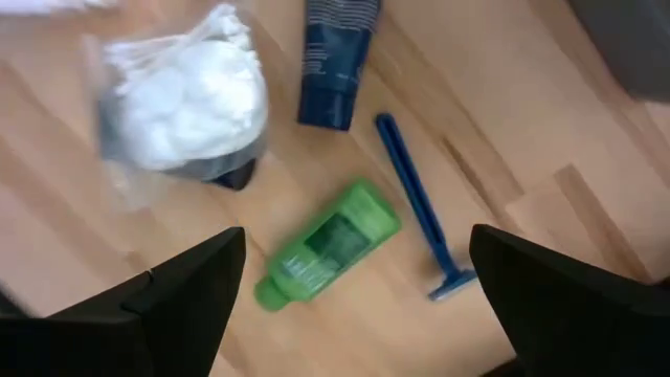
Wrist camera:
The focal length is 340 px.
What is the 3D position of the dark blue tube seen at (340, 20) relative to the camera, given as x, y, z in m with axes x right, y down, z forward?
(0.004, -0.081, 0.167)
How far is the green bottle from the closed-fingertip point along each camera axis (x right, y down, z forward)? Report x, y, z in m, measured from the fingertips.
(-0.004, 0.008, 0.081)
